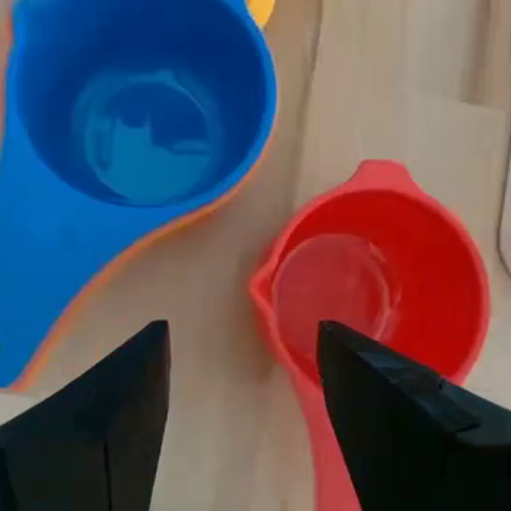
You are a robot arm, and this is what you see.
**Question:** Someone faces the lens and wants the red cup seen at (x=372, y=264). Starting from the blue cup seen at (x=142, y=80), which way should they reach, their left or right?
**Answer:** Left.

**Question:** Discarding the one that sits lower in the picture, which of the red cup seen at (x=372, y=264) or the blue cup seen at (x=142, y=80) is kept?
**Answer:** The blue cup.

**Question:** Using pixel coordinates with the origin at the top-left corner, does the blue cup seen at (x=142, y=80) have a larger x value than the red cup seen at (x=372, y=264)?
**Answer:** No.

